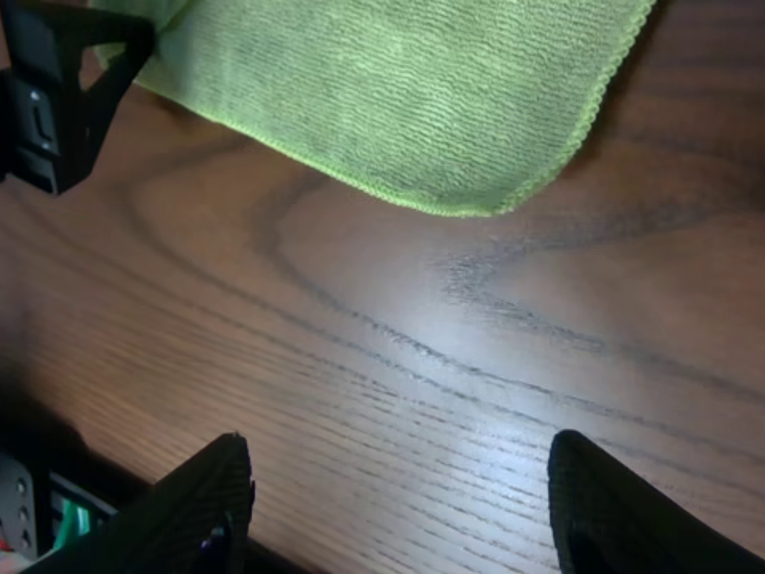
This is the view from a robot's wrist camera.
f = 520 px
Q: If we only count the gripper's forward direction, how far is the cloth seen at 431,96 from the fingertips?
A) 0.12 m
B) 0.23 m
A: A)
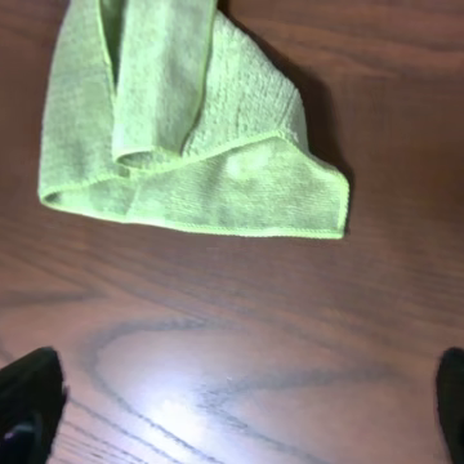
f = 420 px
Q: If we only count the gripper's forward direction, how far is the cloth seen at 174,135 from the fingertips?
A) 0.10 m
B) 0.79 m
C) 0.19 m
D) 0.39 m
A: C)
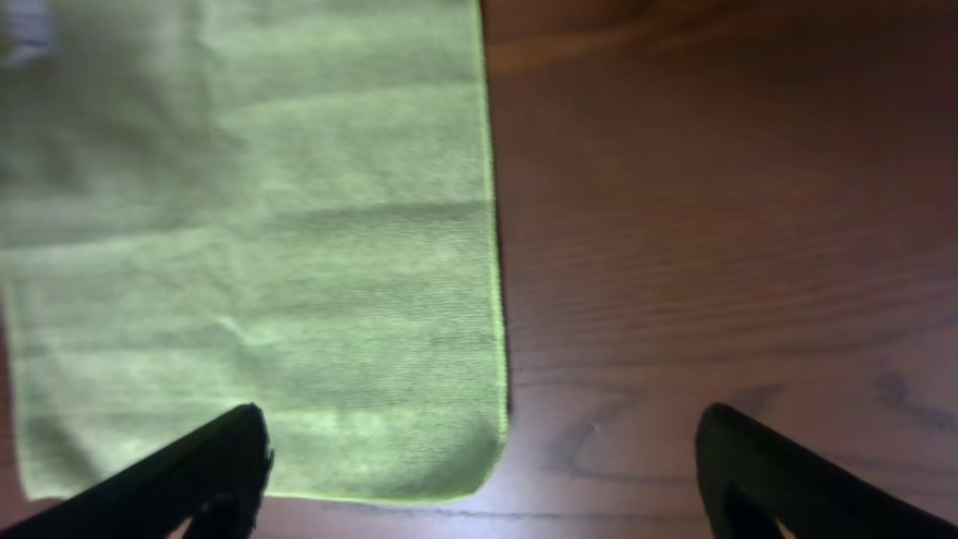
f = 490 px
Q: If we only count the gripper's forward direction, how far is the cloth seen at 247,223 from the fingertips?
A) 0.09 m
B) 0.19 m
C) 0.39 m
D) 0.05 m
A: B)
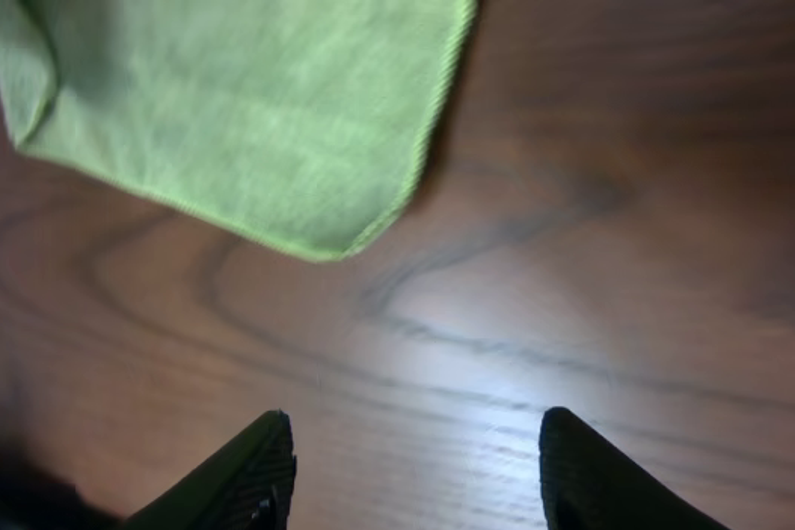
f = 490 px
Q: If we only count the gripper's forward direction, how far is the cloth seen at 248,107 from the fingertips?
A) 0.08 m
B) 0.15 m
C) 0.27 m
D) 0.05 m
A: B)
